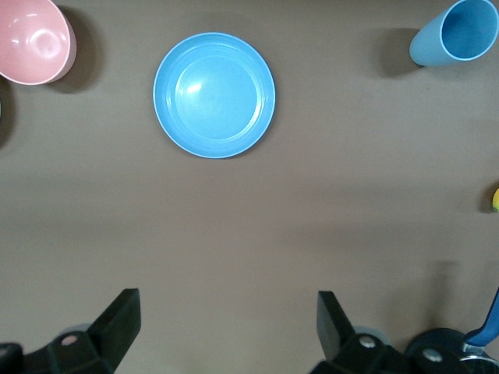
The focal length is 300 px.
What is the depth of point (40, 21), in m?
0.471
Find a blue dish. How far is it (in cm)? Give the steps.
Position in the image: (214, 91)
Edge pixels: (214, 33), (214, 157)
Size in the image = 157 - 33 = 124 px
Physical size ≈ 19.9 cm
Depth = focal length · physical size / size in the image = 300 · 19.9 / 124 = 48.1 cm
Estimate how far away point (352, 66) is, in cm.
50.3
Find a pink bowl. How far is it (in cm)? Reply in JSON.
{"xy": [37, 35], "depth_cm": 48.0}
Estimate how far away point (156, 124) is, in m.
0.523
